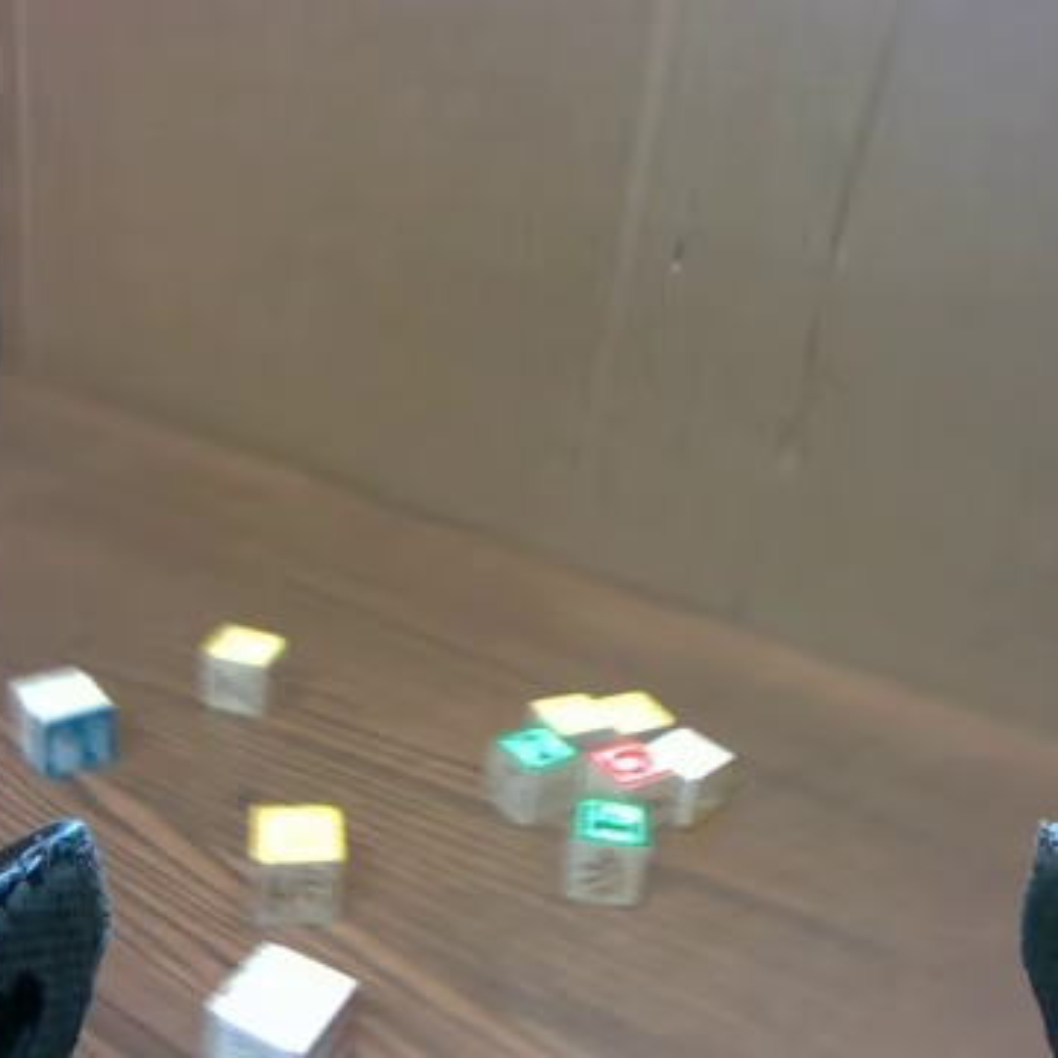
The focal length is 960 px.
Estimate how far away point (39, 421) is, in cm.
83.8
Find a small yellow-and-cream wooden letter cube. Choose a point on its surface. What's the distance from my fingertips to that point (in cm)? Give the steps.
Where the fingertips would meet: at (556, 875), depth: about 9.5 cm
Small yellow-and-cream wooden letter cube: at (295, 833), depth: about 35.6 cm
Forward = object depth - fingertip depth = 35.6 - 9.5 = 26.1 cm
Right of the fingertips: about -9.8 cm
Down from the fingertips: about 8.0 cm
Straight-line distance = sqrt(forward^2 + right^2 + down^2) = sqrt(26.1^2 + (-9.8)^2 + 8.0^2) = 29.0 cm
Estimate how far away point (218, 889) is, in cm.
36.4
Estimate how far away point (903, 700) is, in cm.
60.2
